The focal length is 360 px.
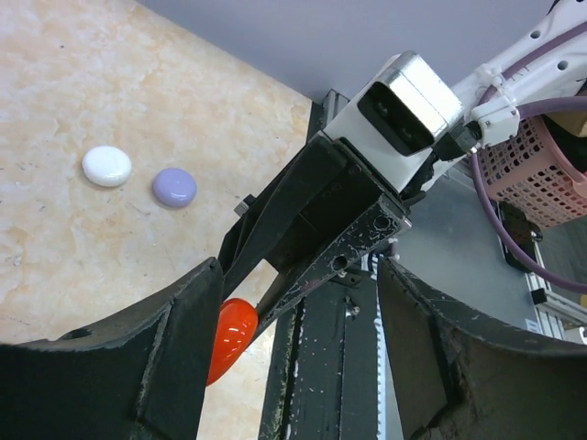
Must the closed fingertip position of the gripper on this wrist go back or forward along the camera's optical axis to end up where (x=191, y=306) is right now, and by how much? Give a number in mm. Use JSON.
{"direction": "back", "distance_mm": 43}

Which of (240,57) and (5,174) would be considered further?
(240,57)

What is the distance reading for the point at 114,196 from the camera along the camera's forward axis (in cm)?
39.5

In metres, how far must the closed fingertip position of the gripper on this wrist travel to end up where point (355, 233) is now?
0.060

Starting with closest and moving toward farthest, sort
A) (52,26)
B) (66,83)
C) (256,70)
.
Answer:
1. (66,83)
2. (52,26)
3. (256,70)

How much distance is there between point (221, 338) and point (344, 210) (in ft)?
0.325

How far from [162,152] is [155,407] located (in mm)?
418

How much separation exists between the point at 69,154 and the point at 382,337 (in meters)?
0.442

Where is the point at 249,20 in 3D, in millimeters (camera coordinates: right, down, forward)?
(-84, -346, 615)

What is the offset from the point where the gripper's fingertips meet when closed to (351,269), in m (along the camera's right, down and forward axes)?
(0.075, 0.051, 0.359)

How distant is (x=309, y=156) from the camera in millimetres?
192

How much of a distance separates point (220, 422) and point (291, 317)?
0.139 metres

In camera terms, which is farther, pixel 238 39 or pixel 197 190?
pixel 238 39

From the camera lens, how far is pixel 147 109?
18.61 inches

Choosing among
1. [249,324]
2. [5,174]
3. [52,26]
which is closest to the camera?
[249,324]

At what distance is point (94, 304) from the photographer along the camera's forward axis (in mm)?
336

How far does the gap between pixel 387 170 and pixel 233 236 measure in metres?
0.110

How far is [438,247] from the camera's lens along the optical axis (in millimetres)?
644

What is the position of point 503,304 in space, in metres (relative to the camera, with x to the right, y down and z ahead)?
(0.380, 0.156, 0.658)

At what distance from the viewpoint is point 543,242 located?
33.87 inches

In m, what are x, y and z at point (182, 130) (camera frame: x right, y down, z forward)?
(-0.158, -0.122, 0.485)

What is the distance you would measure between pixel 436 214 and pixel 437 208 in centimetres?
1.9

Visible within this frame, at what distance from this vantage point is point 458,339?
0.235 feet

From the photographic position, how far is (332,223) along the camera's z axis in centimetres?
22.0

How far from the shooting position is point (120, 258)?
0.368m

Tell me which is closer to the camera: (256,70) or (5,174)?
(5,174)

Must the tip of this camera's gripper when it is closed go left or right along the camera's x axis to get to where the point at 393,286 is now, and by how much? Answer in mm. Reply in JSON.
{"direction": "right", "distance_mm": 31}
